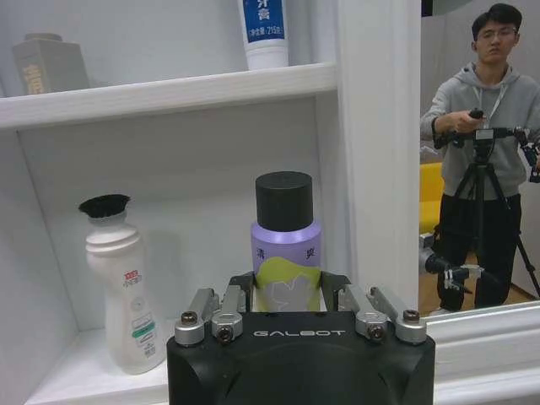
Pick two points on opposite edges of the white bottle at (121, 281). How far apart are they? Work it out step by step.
Real size ≈ 14.7 cm
Edges: (101, 196), (144, 371)
Size in the image = √((144 - 101)² + (371 - 196)²) = 180 px
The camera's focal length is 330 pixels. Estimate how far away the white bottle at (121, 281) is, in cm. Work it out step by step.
Distance from the camera = focal length · real size / size in the image = 330 · 14.7 / 180 = 26.9 cm
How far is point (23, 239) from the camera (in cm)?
27.9
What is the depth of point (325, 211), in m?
0.321
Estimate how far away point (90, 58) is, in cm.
26.7
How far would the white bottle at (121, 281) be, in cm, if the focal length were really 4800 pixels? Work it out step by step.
Distance from the camera = focal length · real size / size in the image = 4800 · 14.7 / 180 = 392.0 cm
